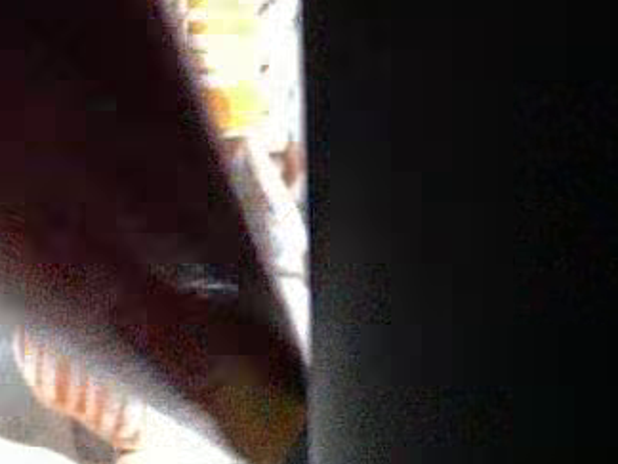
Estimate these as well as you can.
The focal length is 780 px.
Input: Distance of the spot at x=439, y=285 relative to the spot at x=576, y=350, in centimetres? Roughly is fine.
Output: 1
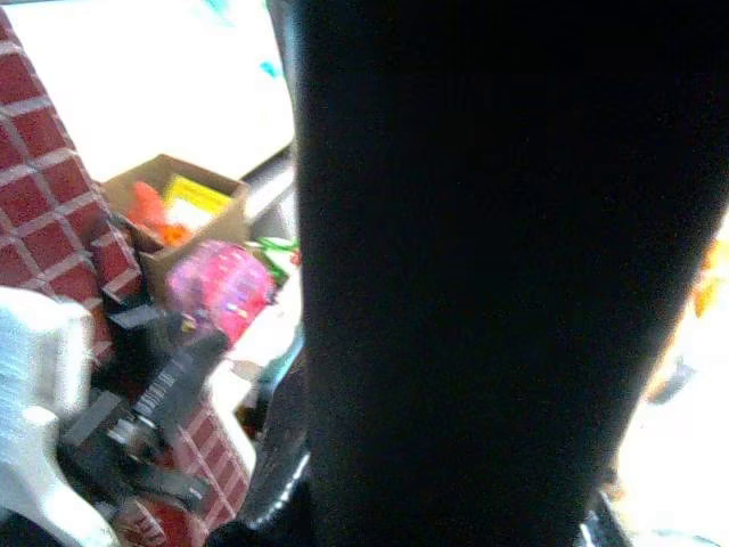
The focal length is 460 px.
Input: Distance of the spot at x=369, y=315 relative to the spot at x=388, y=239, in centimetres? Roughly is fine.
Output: 1
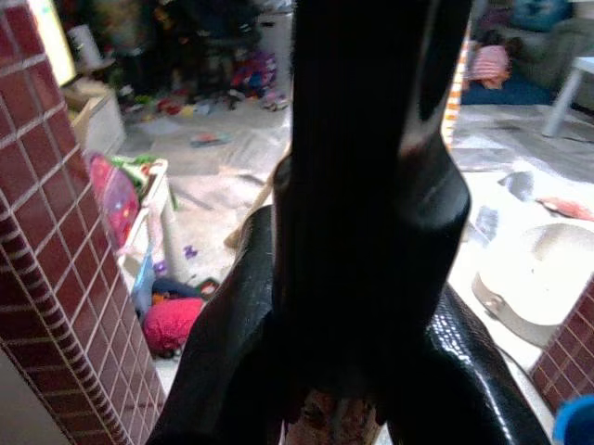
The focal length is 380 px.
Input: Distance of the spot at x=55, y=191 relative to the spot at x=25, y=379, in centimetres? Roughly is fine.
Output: 21
